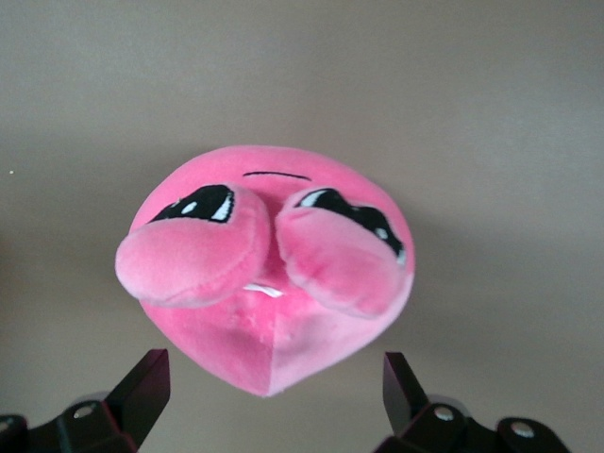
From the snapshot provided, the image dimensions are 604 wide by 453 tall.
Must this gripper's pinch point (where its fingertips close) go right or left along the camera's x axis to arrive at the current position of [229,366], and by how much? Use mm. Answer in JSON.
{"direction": "left", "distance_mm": 30}

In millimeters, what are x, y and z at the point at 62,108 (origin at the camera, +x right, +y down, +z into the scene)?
(-189, -94, 283)

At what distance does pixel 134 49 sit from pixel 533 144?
32.2 centimetres

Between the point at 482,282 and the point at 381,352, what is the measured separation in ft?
0.358

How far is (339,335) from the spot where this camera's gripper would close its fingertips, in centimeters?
4.3

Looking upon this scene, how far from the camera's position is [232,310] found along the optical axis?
17.9 centimetres

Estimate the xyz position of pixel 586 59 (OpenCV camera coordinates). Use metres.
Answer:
(0.217, -0.129, 0.278)

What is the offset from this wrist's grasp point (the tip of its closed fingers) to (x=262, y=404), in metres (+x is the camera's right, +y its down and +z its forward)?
(-0.029, 0.108, 0.181)

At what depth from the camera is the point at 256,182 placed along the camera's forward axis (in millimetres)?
173

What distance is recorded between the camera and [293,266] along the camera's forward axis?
13.0 centimetres

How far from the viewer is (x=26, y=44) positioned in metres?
0.273

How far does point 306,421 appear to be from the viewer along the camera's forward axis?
35.0cm

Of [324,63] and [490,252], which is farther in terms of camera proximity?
[490,252]

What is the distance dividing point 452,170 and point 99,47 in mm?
291

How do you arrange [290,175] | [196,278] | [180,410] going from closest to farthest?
1. [196,278]
2. [290,175]
3. [180,410]

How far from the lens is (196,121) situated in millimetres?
286

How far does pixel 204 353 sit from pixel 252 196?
3.99 inches

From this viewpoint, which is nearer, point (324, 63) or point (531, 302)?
point (324, 63)

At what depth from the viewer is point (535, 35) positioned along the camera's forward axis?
274 mm

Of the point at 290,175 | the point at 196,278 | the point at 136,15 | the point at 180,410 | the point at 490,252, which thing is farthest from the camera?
the point at 180,410

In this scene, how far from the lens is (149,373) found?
0.130m

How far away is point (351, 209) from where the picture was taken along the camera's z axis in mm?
145

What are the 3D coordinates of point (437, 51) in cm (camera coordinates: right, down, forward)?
(10.1, -13.4, 27.6)

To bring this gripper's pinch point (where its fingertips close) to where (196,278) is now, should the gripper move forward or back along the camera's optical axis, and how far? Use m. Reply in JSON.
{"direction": "back", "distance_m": 0.045}

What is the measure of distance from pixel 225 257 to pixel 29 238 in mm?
277

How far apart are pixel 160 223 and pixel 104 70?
0.214 metres

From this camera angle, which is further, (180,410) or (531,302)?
(180,410)
